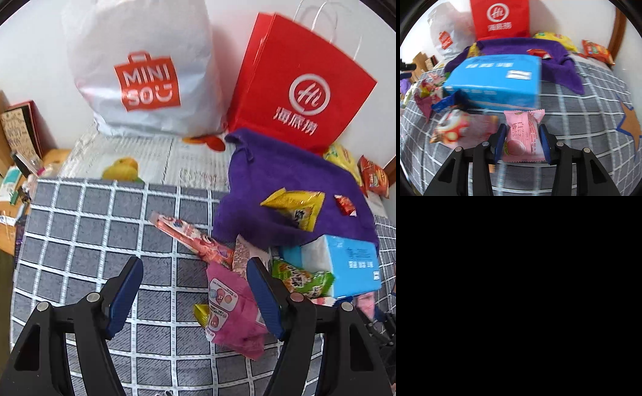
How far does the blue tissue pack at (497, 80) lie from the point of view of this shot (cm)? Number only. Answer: 10.5
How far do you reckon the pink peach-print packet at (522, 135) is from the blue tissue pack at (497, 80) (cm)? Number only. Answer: 7.1
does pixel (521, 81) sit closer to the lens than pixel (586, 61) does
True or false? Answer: True
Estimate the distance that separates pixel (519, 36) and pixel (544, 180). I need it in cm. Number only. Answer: 40.5
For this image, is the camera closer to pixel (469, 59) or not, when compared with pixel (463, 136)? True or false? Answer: False
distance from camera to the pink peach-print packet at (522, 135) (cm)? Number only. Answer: 9.8
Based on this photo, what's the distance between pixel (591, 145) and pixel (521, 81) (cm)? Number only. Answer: 14.1
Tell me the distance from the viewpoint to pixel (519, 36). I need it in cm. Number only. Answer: 29.0
